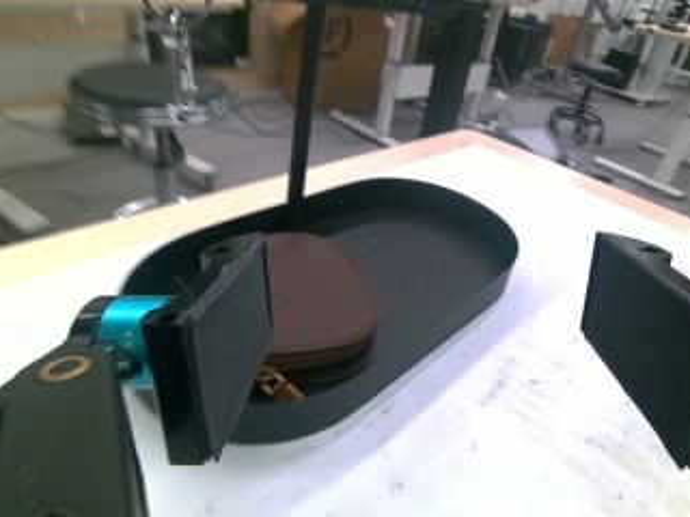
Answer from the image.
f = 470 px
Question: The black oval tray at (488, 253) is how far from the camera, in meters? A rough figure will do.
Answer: Approx. 0.38m

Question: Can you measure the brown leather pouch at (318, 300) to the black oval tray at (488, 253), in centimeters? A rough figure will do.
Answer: Approx. 17cm

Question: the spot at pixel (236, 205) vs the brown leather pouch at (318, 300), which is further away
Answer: The spot at pixel (236, 205)

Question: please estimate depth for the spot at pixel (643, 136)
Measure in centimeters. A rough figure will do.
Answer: Approx. 327cm

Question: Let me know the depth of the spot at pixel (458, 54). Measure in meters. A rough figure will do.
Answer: Approx. 1.32m

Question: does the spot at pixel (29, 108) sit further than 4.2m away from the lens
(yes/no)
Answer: No

